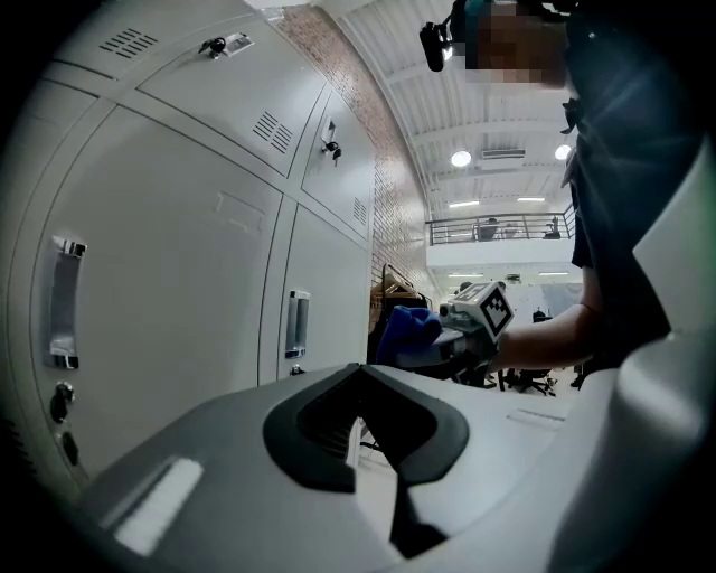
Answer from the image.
Q1. Depth check: is point (232, 204) in front of point (474, 200) from the camera's point of view? Reply YES or NO.
A1. YES

Q2. How much extra distance from the camera does point (435, 265) have compared with point (297, 316)?
A2. 4.527m

Q3. I'd like to know which is nearer the camera: point (339, 318) or point (297, 364).
A3. point (297, 364)

Q4. i need the depth for point (271, 140)
A4. 0.202m

Q5. What's the 3D distance point (339, 318) to point (271, 140)?
A5. 0.351m

